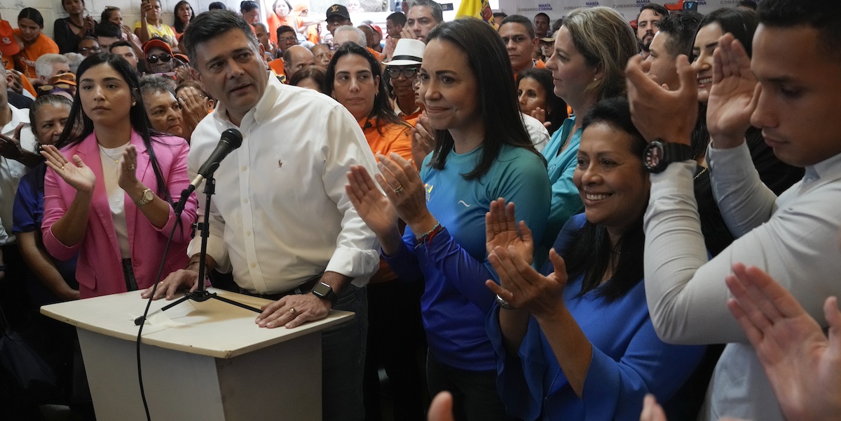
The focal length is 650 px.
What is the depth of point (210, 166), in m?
1.730
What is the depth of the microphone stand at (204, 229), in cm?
182.7
